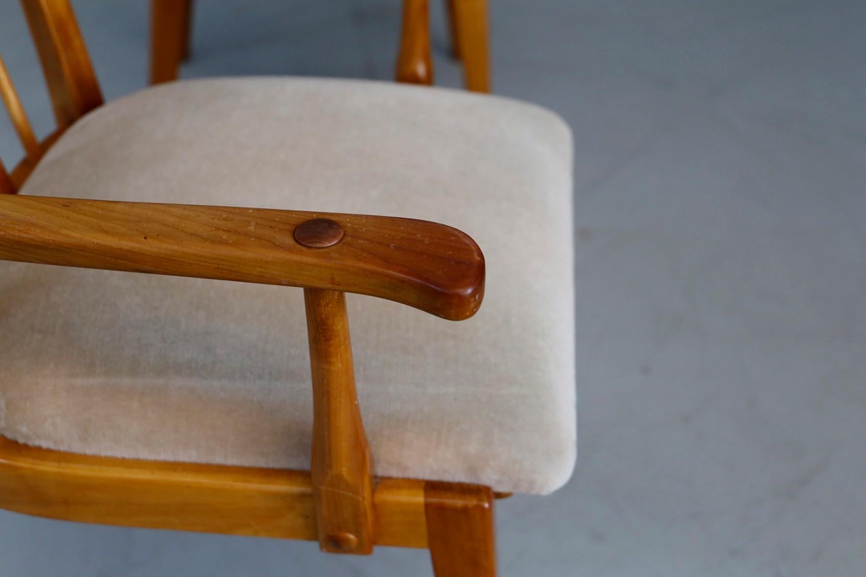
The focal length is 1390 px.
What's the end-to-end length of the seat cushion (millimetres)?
450 millimetres

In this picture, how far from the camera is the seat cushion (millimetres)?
1074 millimetres

